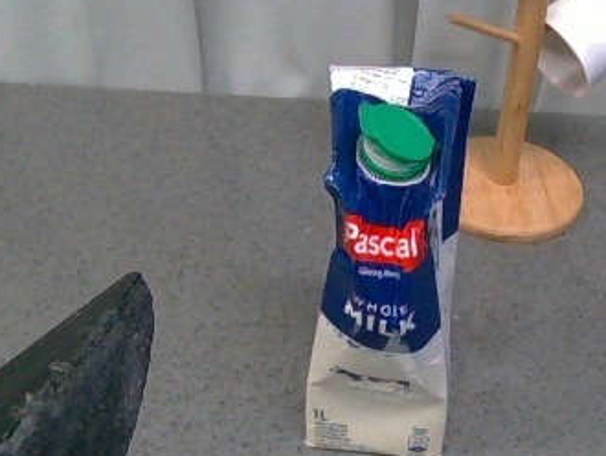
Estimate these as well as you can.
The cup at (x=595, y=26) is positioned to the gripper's right.
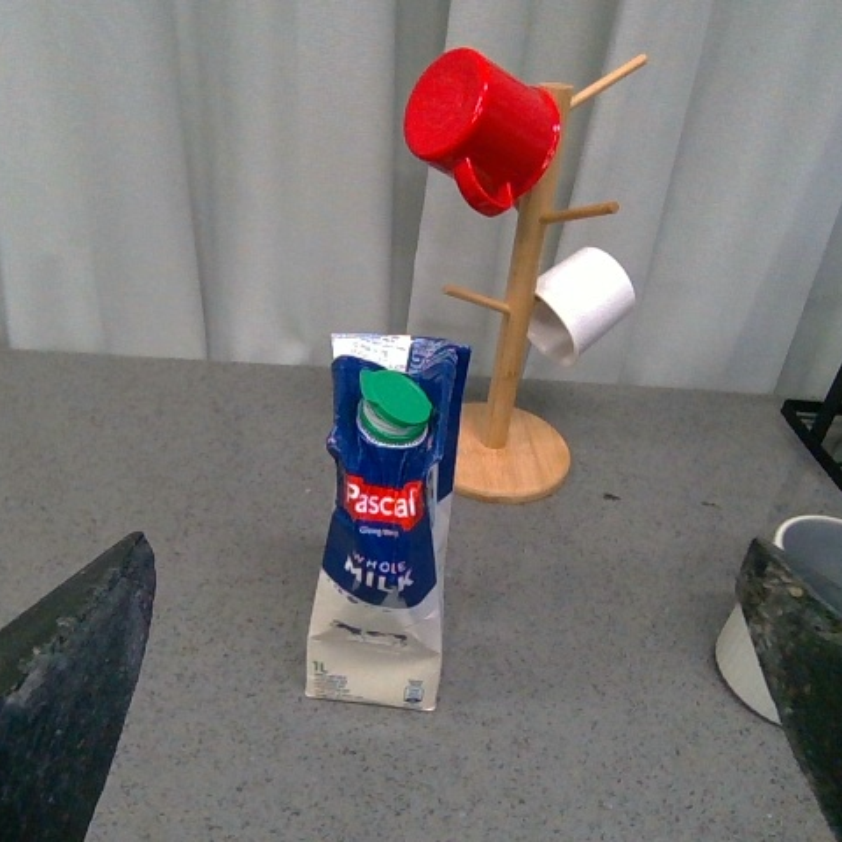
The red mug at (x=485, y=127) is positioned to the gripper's right.
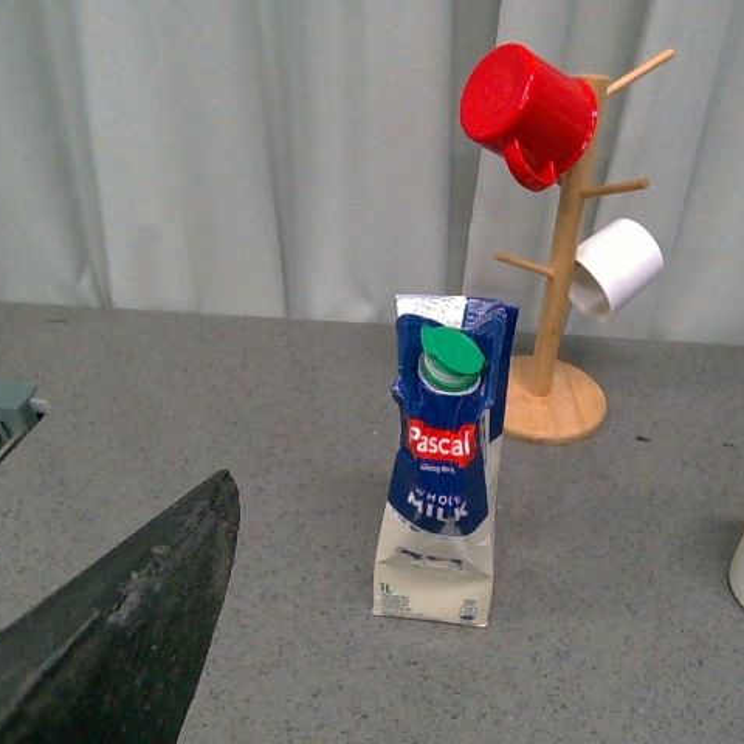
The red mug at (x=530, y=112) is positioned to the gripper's right.
